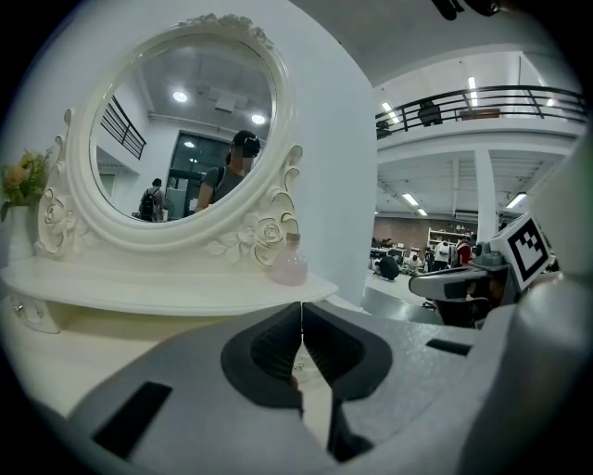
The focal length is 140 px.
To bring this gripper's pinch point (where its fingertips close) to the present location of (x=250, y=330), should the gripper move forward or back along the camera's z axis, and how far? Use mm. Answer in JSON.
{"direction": "back", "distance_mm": 49}

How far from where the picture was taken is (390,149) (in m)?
2.089

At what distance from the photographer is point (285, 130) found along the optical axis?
0.296 metres

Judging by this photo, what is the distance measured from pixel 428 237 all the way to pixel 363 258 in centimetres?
447.7

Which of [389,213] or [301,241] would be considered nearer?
[301,241]

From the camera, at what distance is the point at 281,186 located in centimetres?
32.0

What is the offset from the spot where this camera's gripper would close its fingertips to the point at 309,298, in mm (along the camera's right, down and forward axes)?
(12, 61, 125)

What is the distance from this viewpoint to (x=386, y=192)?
11.420 ft

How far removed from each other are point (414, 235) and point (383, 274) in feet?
5.519

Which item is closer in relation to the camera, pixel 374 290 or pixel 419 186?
pixel 374 290

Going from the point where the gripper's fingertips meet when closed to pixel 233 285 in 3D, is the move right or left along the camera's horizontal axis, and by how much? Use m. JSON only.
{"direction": "left", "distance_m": 0.128}

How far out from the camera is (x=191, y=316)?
142mm

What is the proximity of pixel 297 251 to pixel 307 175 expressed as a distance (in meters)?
0.241

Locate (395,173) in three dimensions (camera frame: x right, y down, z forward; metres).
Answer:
(2.209, -1.377, 2.702)

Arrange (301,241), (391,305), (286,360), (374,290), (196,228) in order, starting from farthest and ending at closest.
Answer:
(374,290), (391,305), (301,241), (196,228), (286,360)

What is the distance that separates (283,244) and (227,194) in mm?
161

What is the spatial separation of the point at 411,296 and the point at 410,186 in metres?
2.711

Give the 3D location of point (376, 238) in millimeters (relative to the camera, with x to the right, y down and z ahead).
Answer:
(2622, 168, 4370)

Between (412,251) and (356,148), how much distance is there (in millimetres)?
4659

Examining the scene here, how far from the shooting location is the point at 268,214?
313 mm

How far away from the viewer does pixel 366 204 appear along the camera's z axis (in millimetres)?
608

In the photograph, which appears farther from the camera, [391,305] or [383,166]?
[383,166]

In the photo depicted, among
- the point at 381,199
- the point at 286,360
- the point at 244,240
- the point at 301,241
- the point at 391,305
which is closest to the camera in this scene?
the point at 286,360

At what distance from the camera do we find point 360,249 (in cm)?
61.3

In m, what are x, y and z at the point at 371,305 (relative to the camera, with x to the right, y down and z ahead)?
(1.056, 1.052, 1.787)

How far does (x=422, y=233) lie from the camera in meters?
3.446

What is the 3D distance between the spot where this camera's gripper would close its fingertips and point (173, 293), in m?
0.204
